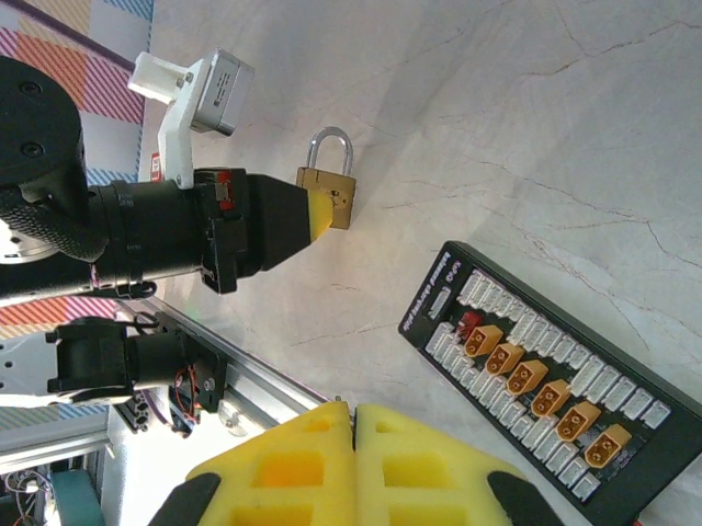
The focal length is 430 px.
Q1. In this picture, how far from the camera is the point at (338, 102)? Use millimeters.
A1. 344mm

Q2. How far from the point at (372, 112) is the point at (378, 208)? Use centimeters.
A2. 7.3cm

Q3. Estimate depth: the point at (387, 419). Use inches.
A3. 3.3in

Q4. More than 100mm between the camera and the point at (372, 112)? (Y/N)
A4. Y

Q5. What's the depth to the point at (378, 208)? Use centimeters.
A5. 30.9cm

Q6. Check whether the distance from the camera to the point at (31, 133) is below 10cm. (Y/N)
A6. N

